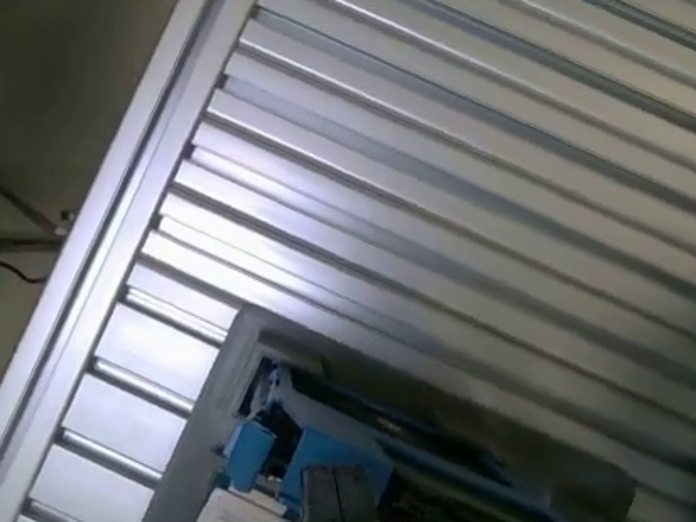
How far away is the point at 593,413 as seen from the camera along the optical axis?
348 millimetres

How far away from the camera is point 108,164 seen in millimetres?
330

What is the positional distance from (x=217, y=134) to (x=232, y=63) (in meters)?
0.038

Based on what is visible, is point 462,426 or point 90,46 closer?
point 462,426

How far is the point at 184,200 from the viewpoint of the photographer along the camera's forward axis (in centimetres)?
33.3

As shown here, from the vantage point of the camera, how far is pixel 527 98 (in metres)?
0.346

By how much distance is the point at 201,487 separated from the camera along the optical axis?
1.073 feet

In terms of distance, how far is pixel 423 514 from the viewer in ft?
0.608

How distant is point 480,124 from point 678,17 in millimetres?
116

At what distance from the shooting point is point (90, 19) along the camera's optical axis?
1.136 m

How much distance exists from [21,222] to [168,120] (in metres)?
0.930

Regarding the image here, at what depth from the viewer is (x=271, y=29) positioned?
1.116 ft

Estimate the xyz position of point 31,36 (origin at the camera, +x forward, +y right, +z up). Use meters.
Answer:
(1.129, -0.571, 0.406)

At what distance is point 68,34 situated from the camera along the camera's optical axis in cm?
113.3

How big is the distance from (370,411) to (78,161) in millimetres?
1005

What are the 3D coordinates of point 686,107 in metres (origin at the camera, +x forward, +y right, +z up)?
(0.351, 0.172, 0.079)

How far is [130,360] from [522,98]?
240 millimetres

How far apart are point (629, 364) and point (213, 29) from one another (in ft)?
0.888

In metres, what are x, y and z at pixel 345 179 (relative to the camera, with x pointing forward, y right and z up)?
(0.339, -0.002, 0.041)

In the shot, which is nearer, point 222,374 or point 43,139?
point 222,374

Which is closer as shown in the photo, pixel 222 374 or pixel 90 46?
pixel 222 374
